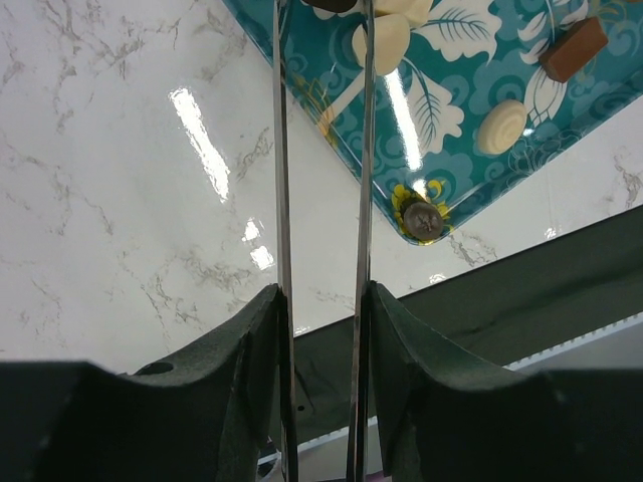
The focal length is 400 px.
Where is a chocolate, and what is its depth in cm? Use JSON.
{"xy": [579, 45], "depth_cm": 24.4}
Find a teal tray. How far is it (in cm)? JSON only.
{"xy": [469, 60], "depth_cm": 25.2}
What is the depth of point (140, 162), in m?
0.25
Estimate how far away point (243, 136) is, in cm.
25.6
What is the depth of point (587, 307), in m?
0.36
